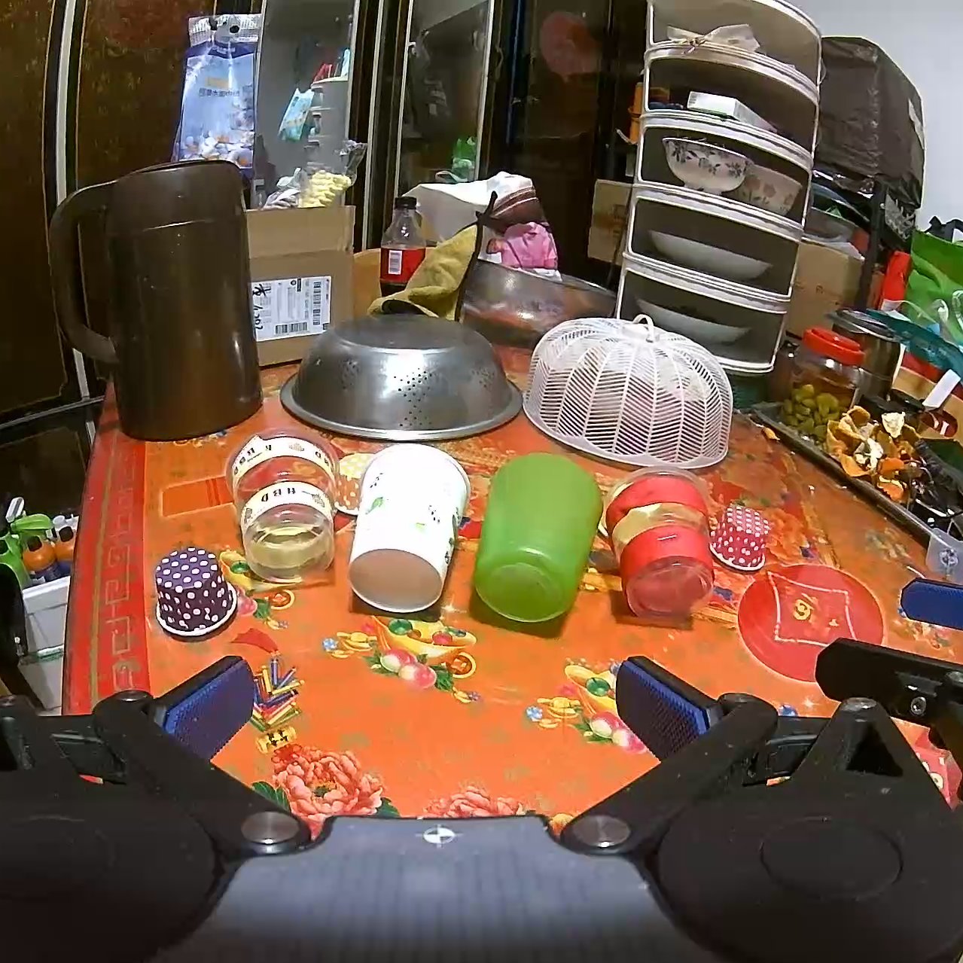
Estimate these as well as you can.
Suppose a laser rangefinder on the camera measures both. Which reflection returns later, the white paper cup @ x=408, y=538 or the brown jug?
The brown jug
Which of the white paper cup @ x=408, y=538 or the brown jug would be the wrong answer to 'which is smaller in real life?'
The brown jug
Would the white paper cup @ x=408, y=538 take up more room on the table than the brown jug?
No
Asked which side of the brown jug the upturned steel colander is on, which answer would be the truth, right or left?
Right
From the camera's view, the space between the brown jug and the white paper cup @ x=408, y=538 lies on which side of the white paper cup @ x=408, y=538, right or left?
Left
